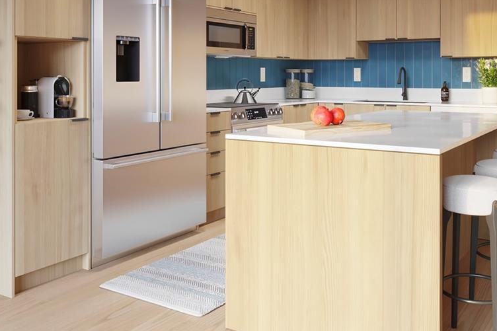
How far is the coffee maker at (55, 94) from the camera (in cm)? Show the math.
Opposite edges: (58, 74), (58, 118)
True size ≈ 24.5 cm
Apparent size = 118 − 74 = 44 px
Focal length ≈ 560 px
Distance = focal length × true size ÷ apparent size = 560 × 24.5 ÷ 44 = 311.8 cm
